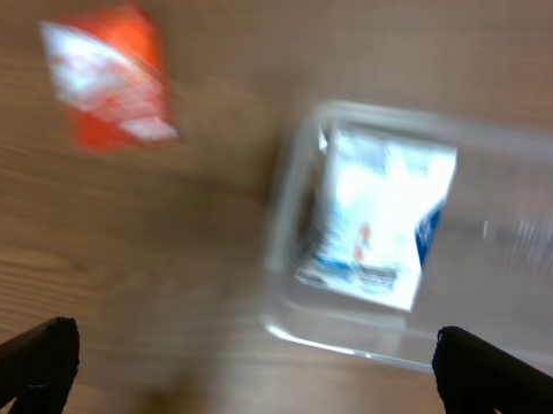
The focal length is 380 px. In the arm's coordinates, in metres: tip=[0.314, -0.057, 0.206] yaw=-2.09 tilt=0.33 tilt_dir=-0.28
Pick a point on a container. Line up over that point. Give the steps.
Container: pixel (521, 282)
Where the gripper would land: (274, 215)
Gap right in the picture ≈ 0.195 m
Gap up in the picture ≈ -0.050 m
Picture right, in the arm's axes = (cos(yaw), sin(yaw)) = (cos(-2.09), sin(-2.09)) = (-0.496, -0.868)
Picture up, in the arm's axes = (-sin(yaw), cos(yaw)) = (0.868, -0.496)
Move = gap right * picture right + gap up * picture up = 0.195 * (-0.496, -0.868) + (-0.050) * (0.868, -0.496) = (-0.140, -0.144) m
Target = tip + move = (0.314, -0.057) + (-0.140, -0.144) = (0.174, -0.201) m
Distance to move = sqrt((-0.140)^2 + (-0.144)^2) = 0.201 m
Lined up before moving (within 0.02 m)? 0.201 >= 0.02, so no
